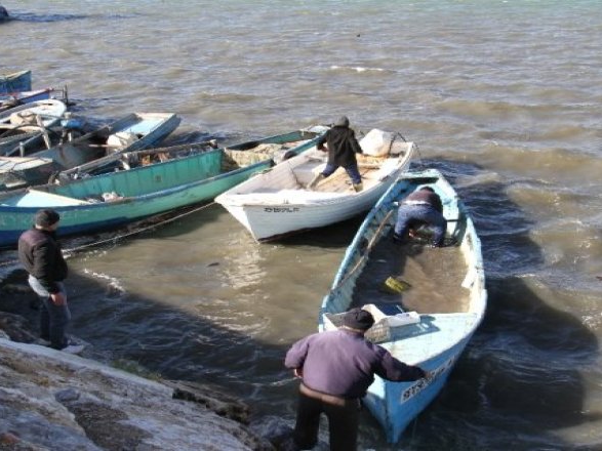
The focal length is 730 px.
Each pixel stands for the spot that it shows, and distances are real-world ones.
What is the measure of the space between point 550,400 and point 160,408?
5.28 metres

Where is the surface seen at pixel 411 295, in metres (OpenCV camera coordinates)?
(1.62, 1.03, 10.69)

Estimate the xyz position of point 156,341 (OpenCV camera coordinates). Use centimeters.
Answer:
(-211, 170, 1079)

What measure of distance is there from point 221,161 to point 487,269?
6.81 meters

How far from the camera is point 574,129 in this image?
20567 millimetres

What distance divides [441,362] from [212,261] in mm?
6090

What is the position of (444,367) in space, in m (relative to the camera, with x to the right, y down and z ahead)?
(1.71, 1.69, 8.70)

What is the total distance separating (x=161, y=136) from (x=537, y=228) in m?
9.70

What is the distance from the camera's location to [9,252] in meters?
13.4

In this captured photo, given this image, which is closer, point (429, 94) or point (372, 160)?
point (372, 160)

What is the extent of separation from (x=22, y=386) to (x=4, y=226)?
315 inches

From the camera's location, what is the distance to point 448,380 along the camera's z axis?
9658 millimetres

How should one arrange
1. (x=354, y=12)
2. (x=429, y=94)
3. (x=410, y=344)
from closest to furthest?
(x=410, y=344) < (x=429, y=94) < (x=354, y=12)

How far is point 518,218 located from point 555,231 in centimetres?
97

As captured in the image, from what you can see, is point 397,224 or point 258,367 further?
point 397,224

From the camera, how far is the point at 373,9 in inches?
1989

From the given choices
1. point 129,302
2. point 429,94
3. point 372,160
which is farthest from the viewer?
point 429,94

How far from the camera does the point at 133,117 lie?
19850 mm

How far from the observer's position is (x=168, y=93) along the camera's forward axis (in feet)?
91.3

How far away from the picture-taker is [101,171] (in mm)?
16088

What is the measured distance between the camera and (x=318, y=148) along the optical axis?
51.8ft

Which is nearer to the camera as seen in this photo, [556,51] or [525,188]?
[525,188]

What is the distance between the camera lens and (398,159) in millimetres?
15735
